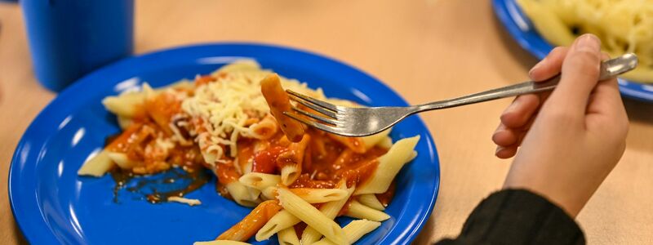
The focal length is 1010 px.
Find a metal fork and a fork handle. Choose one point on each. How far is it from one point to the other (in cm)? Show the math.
Metal fork: at (394, 114), depth ~ 55.2 cm
Fork handle: at (533, 86), depth ~ 50.9 cm
Gap in the image plane ~ 6.8 cm
Depth gap = 55.2 - 50.9 = 4.3 cm
Total distance = sqrt(gap in the image plane**2 + depth gap**2) = sqrt(6.8**2 + 4.3**2) = 8.0 cm
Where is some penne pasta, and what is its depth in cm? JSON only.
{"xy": [281, 107], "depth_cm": 53.2}
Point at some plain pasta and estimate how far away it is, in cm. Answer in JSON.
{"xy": [389, 167], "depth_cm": 55.6}
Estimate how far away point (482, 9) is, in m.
0.76
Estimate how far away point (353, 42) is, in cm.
71.7
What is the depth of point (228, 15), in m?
0.74
